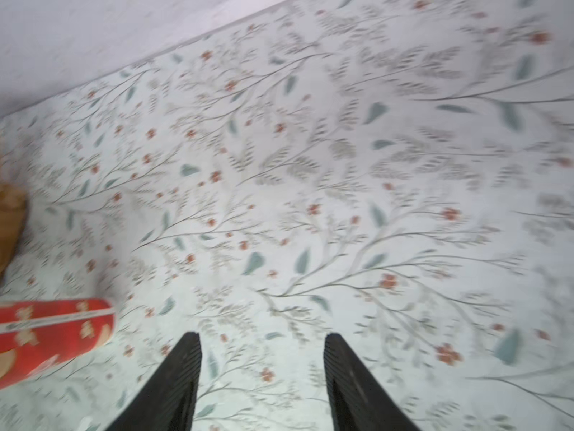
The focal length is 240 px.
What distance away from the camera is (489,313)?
252mm

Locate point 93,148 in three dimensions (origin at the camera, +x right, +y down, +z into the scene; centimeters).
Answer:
(-34.2, -11.0, 38.9)

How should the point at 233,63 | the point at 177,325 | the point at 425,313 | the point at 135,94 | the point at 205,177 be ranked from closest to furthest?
the point at 425,313 → the point at 177,325 → the point at 205,177 → the point at 233,63 → the point at 135,94

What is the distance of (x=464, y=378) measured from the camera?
24.7cm

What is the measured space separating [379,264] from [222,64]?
35.1cm

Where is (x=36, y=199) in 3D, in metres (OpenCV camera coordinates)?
(-0.459, -0.027, 0.393)

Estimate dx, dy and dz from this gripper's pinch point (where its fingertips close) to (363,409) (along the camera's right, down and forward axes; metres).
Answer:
(0.029, -0.002, -0.029)

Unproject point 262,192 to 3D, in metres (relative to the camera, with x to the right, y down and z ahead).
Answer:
(-0.034, -0.029, 0.318)

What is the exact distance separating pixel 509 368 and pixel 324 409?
0.173 m

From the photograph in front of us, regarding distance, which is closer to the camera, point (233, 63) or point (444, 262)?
point (444, 262)

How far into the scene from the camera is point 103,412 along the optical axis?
0.981 feet

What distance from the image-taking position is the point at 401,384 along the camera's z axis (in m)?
0.254

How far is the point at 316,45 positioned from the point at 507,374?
402 millimetres

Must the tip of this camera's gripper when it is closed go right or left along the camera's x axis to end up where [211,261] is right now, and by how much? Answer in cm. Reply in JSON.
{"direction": "left", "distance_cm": 9.1}

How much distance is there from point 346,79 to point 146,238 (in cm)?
34.7

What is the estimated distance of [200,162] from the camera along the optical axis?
0.344 metres

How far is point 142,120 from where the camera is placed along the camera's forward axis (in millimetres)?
379

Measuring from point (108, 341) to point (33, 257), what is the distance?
0.216 m

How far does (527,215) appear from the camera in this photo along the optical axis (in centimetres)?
26.2

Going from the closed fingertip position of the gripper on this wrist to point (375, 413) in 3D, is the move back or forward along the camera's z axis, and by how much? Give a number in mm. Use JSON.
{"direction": "back", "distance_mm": 32}

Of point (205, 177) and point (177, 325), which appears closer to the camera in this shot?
point (177, 325)

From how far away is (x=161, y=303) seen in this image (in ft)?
1.028

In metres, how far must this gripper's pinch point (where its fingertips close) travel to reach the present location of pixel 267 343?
0.206

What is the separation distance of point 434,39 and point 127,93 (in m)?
0.470

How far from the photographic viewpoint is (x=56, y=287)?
0.351 meters

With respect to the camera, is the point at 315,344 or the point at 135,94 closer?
the point at 315,344

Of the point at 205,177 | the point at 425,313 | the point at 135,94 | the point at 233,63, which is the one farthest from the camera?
the point at 135,94
